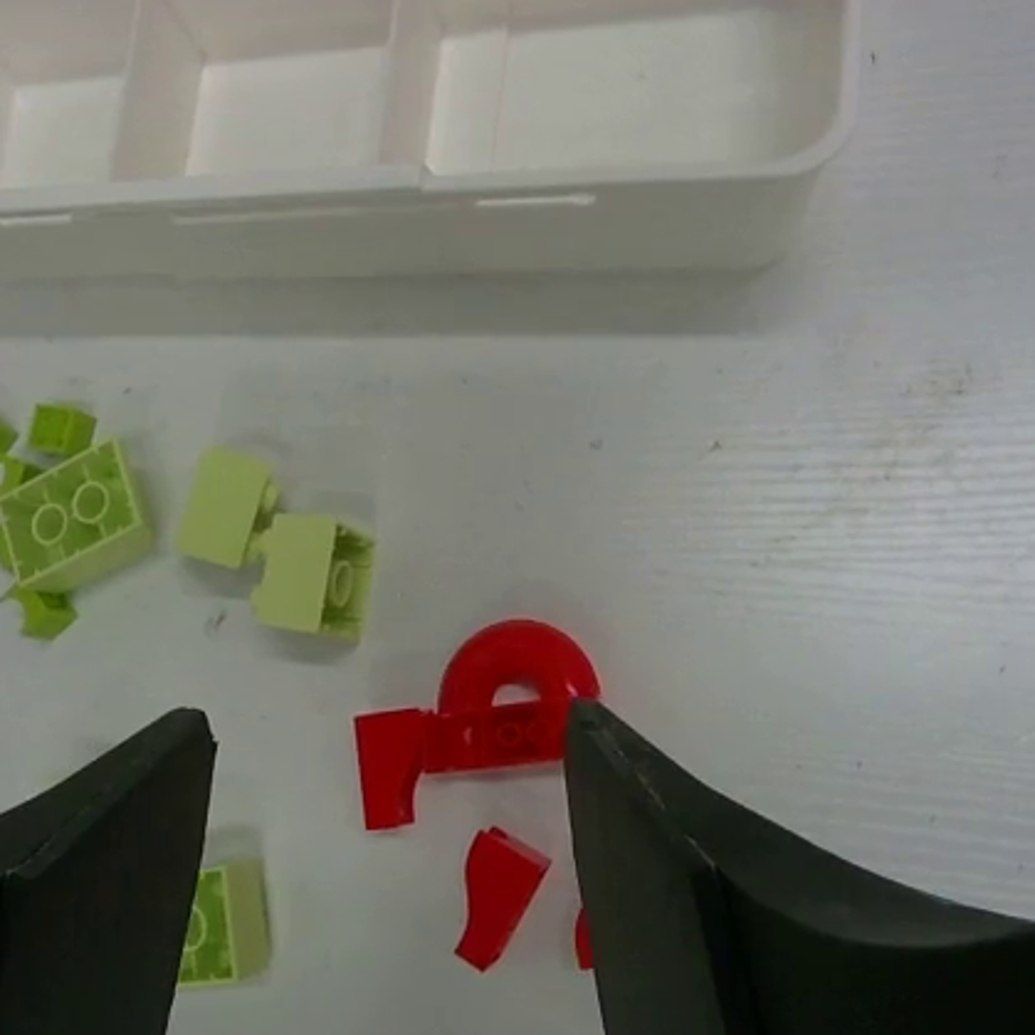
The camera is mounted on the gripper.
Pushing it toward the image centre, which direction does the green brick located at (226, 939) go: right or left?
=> right
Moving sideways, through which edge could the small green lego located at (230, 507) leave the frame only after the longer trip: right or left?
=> right
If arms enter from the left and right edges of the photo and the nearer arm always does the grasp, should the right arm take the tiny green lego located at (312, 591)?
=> no
